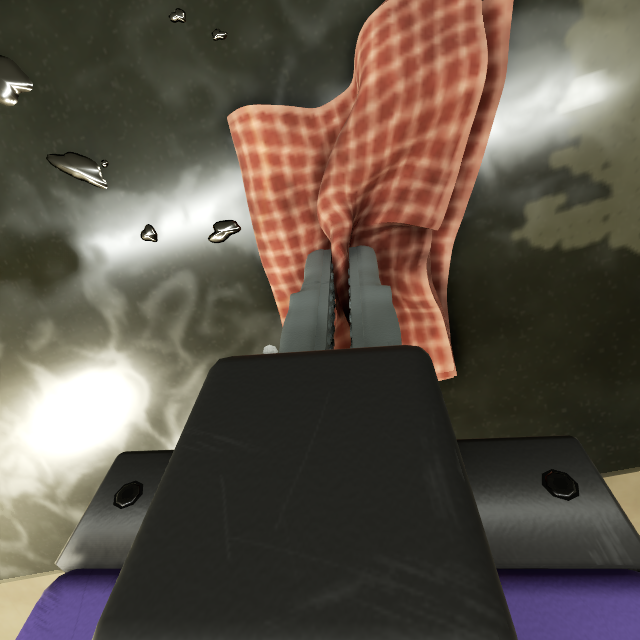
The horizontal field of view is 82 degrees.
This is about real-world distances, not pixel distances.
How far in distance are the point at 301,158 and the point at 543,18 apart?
10.6 centimetres

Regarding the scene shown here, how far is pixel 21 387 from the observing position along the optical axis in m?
0.20

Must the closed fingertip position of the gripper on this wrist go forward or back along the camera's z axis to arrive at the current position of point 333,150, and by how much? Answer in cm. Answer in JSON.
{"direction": "back", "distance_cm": 2.5}

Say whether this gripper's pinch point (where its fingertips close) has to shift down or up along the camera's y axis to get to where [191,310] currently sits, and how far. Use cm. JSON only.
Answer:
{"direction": "down", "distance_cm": 2.0}

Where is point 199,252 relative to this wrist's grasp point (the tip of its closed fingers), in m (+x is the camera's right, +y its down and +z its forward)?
(-0.068, -0.007, 0.009)

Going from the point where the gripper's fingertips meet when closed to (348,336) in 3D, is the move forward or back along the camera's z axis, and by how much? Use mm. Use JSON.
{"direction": "back", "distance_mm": 25}

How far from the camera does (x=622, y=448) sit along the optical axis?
0.19 meters

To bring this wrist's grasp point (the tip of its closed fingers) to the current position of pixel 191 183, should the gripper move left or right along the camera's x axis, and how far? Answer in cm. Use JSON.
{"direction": "left", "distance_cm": 6.8}

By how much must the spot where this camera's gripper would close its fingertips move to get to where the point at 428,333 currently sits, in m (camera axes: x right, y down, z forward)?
(0.040, 0.031, 0.004)

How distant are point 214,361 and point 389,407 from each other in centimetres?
16.3

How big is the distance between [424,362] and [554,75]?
0.16 metres

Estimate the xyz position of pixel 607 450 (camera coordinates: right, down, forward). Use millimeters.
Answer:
(148, 67, 189)

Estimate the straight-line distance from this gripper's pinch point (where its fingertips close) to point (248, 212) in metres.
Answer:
0.05

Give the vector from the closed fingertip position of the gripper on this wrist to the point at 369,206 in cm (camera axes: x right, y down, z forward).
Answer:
(1.1, -2.4, -0.8)

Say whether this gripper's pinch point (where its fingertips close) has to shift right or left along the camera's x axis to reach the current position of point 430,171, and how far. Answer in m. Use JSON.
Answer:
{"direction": "right", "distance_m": 0.035}

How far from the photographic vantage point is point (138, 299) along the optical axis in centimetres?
18.5

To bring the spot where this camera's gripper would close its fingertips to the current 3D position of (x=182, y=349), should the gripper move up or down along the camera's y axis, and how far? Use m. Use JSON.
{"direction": "down", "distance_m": 0.040}

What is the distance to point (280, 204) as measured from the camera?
156 mm

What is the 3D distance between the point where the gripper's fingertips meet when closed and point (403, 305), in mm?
34

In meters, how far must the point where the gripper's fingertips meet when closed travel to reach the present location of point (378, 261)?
0.02
